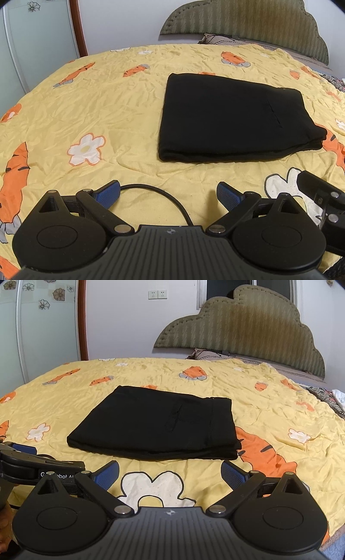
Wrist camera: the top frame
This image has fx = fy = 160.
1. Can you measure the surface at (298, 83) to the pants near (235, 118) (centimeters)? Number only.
39.8
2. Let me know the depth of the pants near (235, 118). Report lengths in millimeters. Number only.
214
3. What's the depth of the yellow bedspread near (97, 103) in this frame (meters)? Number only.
0.295
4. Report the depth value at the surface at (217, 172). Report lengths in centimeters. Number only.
17.4
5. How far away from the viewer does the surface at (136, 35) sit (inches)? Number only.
45.4
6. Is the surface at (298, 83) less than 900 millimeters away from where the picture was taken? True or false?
True
